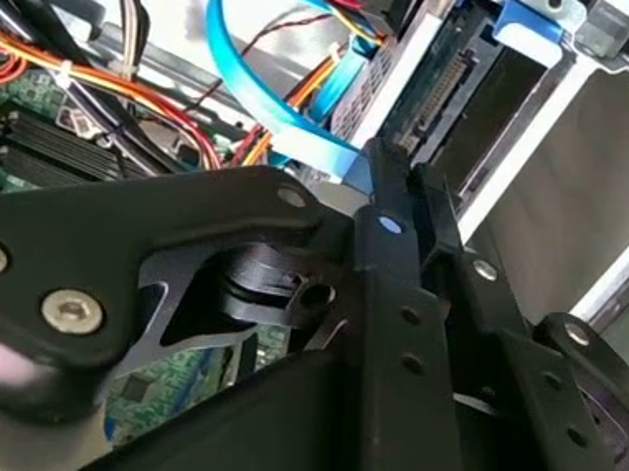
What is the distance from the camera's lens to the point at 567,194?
26.1 cm

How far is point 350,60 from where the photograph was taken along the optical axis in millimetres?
236

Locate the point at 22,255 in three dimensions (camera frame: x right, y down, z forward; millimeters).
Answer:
(-33, 2, 76)

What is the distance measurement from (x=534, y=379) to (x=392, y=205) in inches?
1.96

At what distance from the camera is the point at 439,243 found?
0.430 feet

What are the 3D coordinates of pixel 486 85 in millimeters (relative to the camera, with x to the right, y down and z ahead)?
(45, -39, 168)

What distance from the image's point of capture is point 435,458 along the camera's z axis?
70 millimetres

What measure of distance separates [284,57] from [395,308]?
9.89 inches

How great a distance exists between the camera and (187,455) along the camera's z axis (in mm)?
67

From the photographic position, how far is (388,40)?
0.689ft

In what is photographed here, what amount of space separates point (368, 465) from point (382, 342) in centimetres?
2.1

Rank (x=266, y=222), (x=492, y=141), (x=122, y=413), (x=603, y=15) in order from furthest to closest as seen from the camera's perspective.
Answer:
1. (x=122, y=413)
2. (x=492, y=141)
3. (x=603, y=15)
4. (x=266, y=222)

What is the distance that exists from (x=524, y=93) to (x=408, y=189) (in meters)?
0.05

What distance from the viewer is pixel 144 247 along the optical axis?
3.43 inches

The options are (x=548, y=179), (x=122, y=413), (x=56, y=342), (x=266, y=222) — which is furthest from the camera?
(x=122, y=413)

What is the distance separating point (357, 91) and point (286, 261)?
0.13 meters

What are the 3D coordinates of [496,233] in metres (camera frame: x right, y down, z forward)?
(0.088, -0.001, 0.310)

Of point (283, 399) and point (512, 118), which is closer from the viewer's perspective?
point (283, 399)

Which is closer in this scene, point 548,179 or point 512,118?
point 512,118

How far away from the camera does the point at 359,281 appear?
99 mm

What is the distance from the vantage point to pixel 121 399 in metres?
0.43

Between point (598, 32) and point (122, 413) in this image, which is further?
point (122, 413)

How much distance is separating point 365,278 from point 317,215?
20 millimetres
